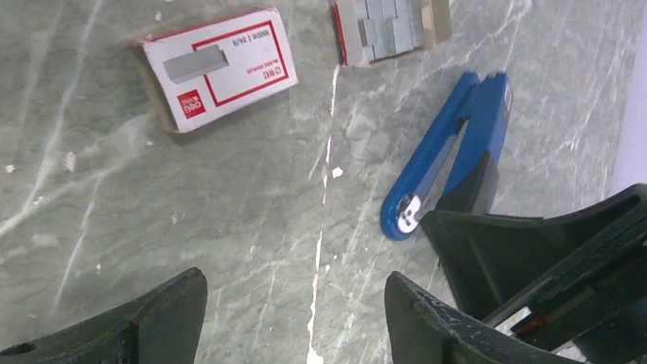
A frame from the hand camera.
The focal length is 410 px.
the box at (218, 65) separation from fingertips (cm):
9.8
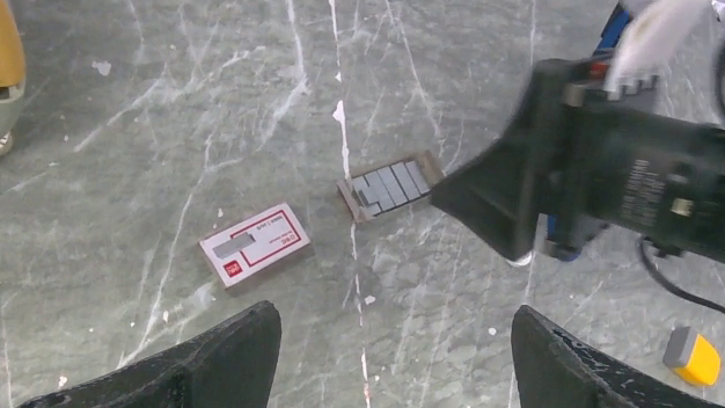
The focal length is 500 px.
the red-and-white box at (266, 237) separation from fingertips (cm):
23.4
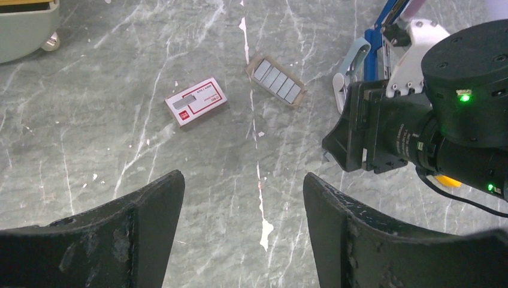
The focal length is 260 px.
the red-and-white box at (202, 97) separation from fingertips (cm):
19.9
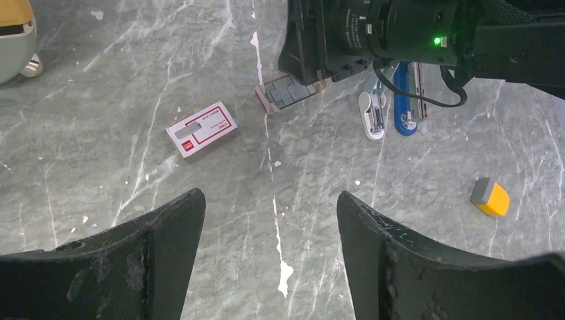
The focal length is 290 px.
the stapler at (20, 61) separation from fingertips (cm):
24.2
